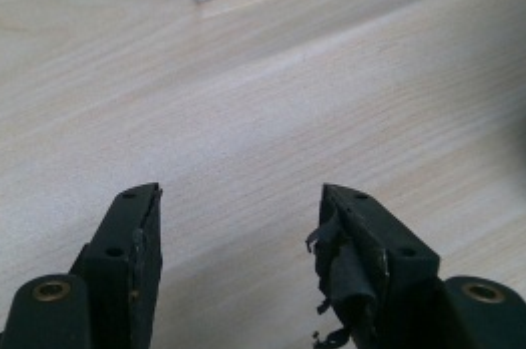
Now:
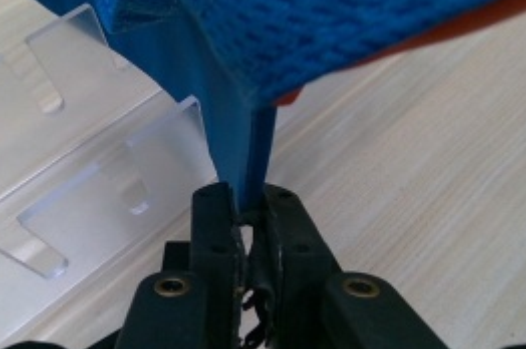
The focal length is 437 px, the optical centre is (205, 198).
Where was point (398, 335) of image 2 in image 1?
on the gripper
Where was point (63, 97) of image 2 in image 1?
out of view
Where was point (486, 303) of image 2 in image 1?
out of view
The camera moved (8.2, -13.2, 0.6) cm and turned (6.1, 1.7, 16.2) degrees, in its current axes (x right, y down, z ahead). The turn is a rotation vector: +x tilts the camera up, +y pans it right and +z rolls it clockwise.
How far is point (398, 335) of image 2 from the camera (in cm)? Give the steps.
In image 1: it moves with the camera, so can't triangulate
Estimated depth: about 5.8 cm
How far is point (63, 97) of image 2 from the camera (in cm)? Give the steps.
In image 1: out of view, so can't triangulate
Estimated depth: about 19.1 cm
